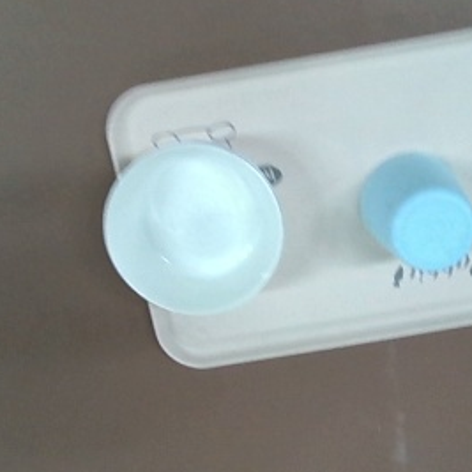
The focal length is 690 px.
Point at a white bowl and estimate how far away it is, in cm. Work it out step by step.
Location: (191, 214)
Opposite edges: (105, 228), (281, 228)
Size in the image = 281 - 105 = 176 px
Actual size ~ 11.9 cm
Depth = focal length * actual size / size in the image = 690 * 11.9 / 176 = 46.7 cm
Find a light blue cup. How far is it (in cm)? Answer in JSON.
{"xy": [416, 209], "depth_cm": 42.7}
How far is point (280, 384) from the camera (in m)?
0.56
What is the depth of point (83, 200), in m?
0.51
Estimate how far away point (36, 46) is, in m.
0.47
